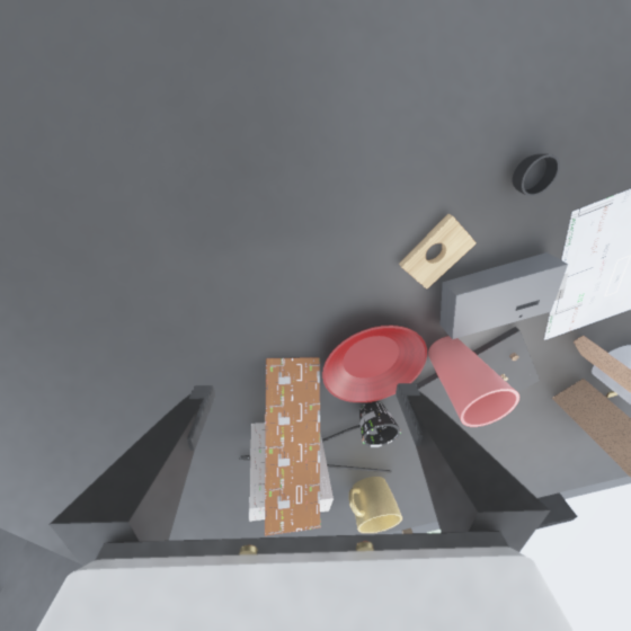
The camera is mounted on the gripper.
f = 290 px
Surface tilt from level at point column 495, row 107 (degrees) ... 0°
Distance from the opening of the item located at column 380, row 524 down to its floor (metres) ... 0.07 meters
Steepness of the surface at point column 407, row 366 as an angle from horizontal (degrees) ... 35°
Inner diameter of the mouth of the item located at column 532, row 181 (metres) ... 0.03 meters
